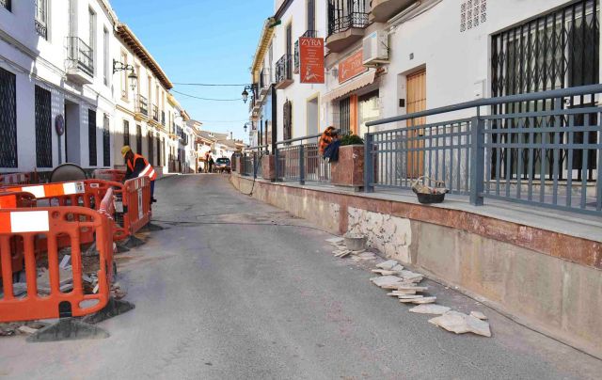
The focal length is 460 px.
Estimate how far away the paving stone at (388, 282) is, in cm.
468.4
